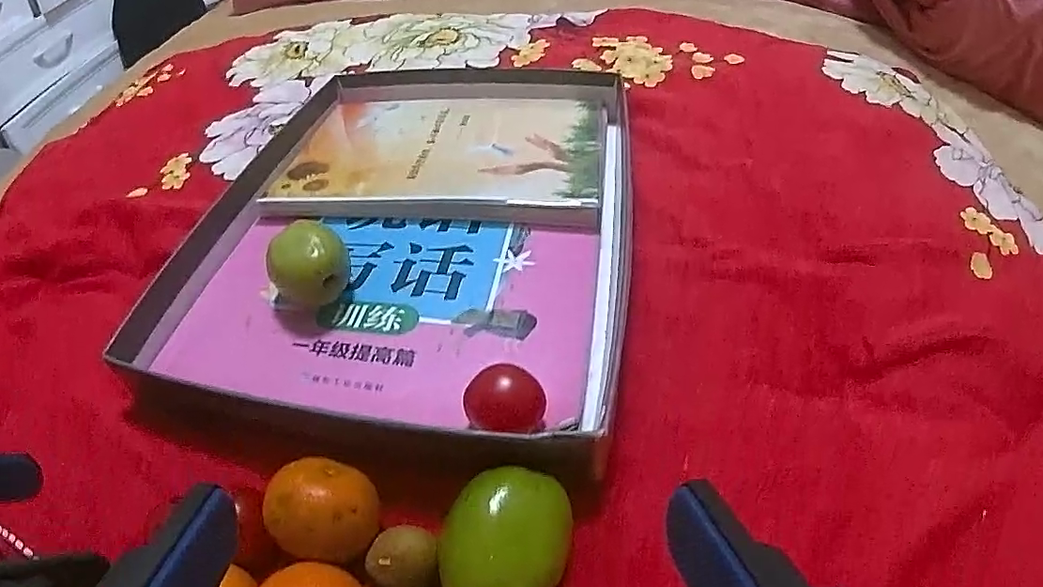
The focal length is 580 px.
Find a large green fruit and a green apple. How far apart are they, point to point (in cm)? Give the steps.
Large green fruit: at (506, 536), depth ≈ 17.1 cm
Green apple: at (308, 265), depth ≈ 26.1 cm
Difference in the image plane ≈ 12.6 cm
Depth difference = 26.1 − 17.1 = 9.0 cm
Distance = √(difference in the image plane² + depth difference²) = √(12.6² + 9.0²) = 15.5 cm
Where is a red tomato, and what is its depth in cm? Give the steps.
Pixel: (500, 400)
Edge pixels: (463, 398), (545, 398)
Size in the image = 545 − 463 = 82 px
True size ≈ 3.0 cm
Depth = focal length × true size / size in the image = 580 × 3.0 / 82 = 21.2 cm
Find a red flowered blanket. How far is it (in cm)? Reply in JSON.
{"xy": [866, 336], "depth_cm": 22.2}
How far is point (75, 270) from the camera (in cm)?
35.7
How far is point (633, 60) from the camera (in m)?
0.42
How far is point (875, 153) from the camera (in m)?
0.30
